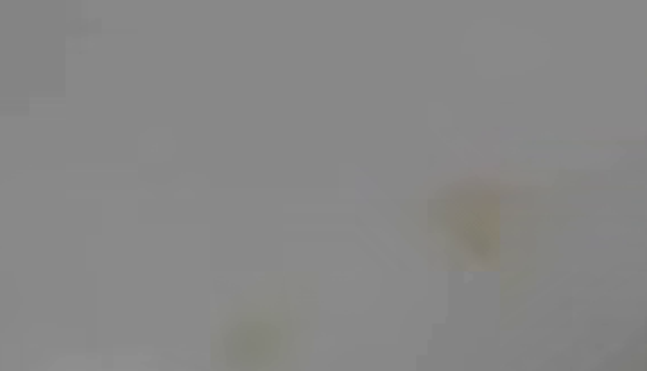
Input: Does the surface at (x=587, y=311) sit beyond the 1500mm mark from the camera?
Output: no
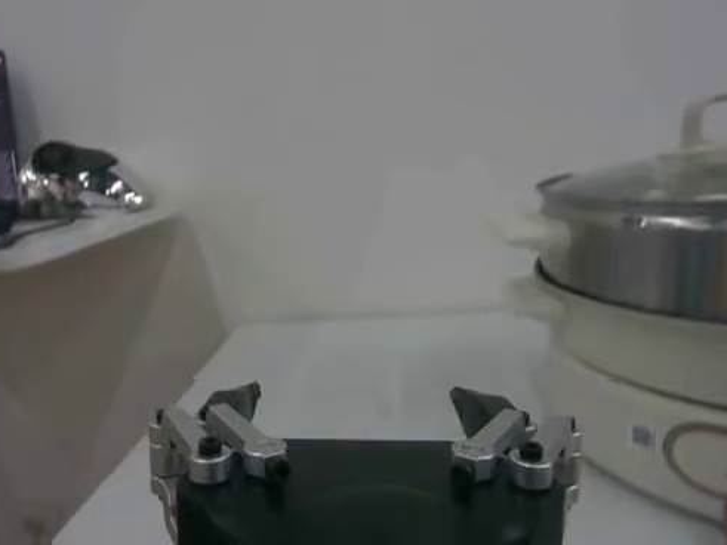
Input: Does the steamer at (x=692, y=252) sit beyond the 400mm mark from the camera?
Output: no
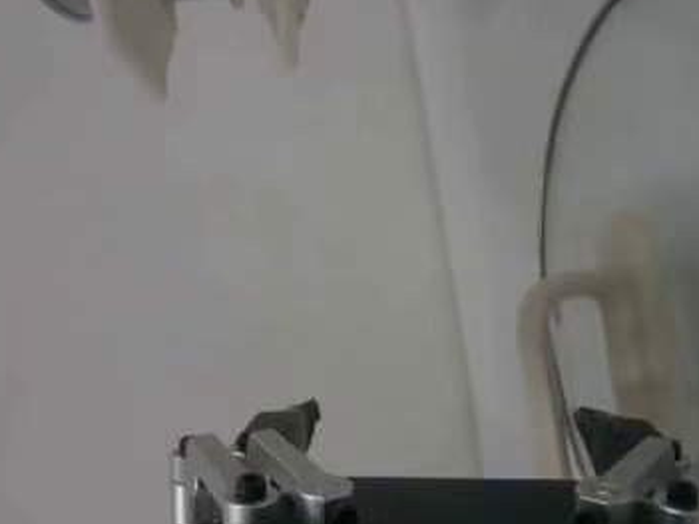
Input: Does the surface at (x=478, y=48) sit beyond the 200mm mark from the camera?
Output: yes
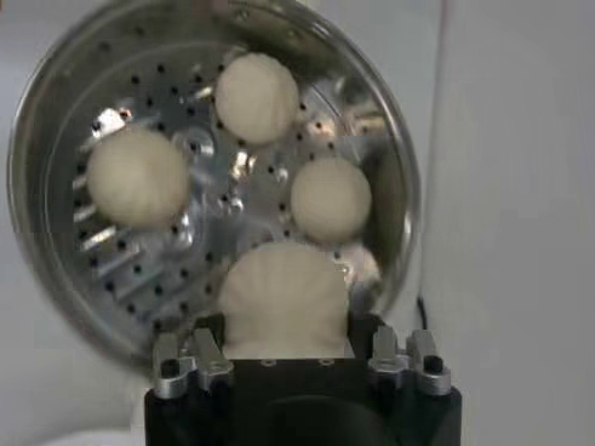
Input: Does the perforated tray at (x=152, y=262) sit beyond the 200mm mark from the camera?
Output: yes
